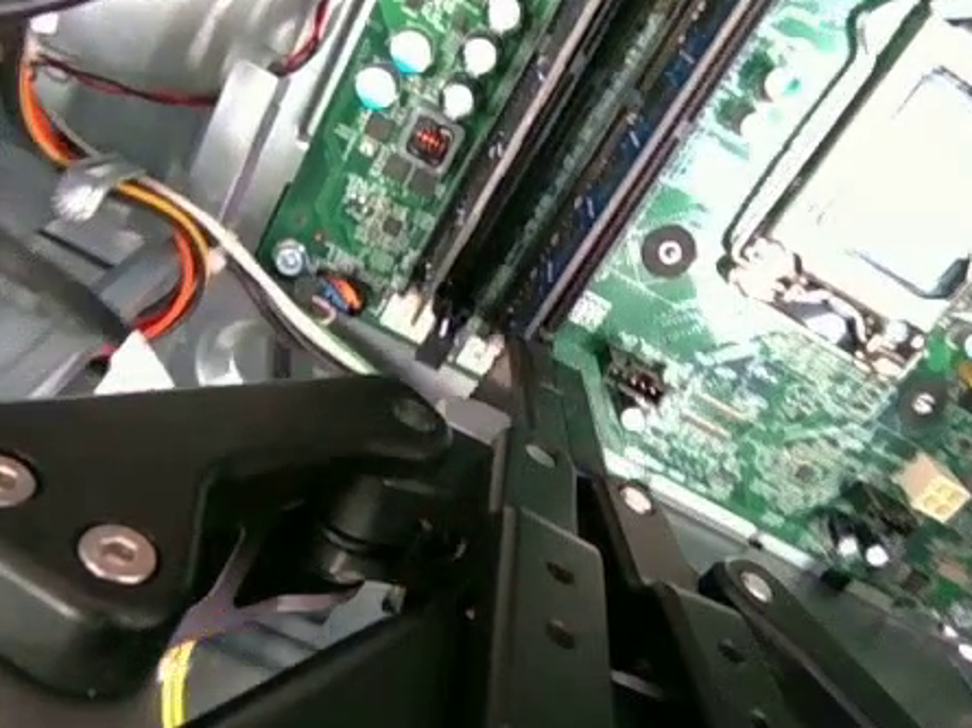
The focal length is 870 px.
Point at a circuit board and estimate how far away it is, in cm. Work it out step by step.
Pixel: (448, 42)
Opposite edges: (351, 59), (491, 126)
Apparent span = sqrt((491 - 351)^2 + (126 - 59)^2) = 155 px
Physical span: about 3.1 cm
Distance = focal length * physical span / apparent span = 870 * 3.1 / 155 = 17.4 cm
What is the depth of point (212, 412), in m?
0.098
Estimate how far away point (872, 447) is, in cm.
21.6
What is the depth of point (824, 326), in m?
0.198
